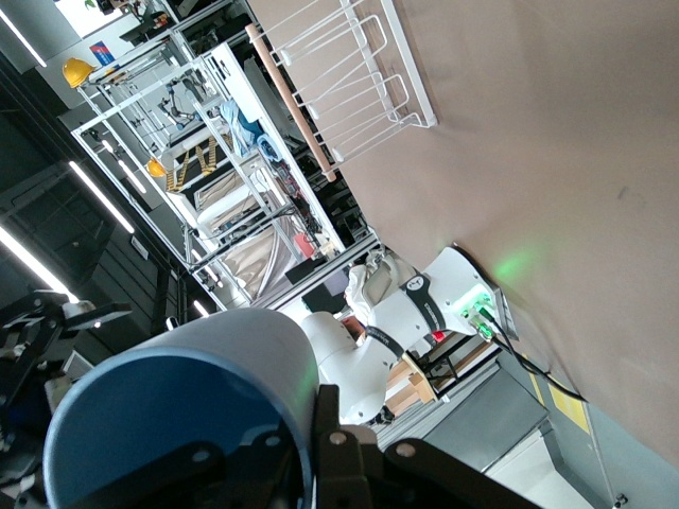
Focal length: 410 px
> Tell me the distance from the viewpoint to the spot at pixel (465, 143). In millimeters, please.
625 mm.
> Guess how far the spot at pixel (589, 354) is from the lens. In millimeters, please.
669 mm.
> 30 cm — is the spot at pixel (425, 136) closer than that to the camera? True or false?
False.
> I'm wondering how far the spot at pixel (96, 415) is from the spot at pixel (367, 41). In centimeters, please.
71.6 cm.
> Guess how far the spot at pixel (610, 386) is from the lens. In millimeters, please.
671 mm.
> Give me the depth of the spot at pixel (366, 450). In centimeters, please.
11.9 cm.
